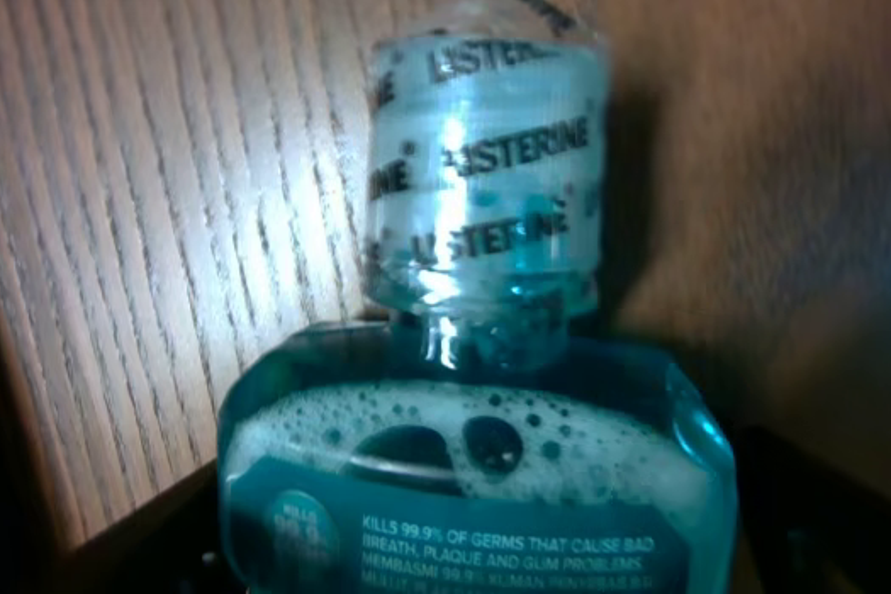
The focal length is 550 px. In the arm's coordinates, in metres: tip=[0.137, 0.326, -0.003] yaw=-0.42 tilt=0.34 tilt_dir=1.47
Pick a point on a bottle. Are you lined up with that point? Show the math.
Bottle: pixel (467, 452)
Going straight down, the gripper lands at: (488, 464)
Gap right in the picture ≈ 0.001 m
Gap up in the picture ≈ 0.019 m
Picture right, in the arm's axes = (cos(yaw), sin(yaw)) = (cos(-0.42), sin(-0.42)) = (0.913, -0.408)
Picture up, in the arm's axes = (-sin(yaw), cos(yaw)) = (0.408, 0.913)
Move = gap right · picture right + gap up · picture up = 0.001 · (0.913, -0.408) + 0.019 · (0.408, 0.913) = (0.009, 0.017) m
New position = tip + move = (0.137, 0.326) + (0.009, 0.017) = (0.146, 0.343) m
Distance to move = √(0.009² + 0.017²) = 0.019 m
Lined up (within 0.02 m)? 0.019 < 0.02, so yes
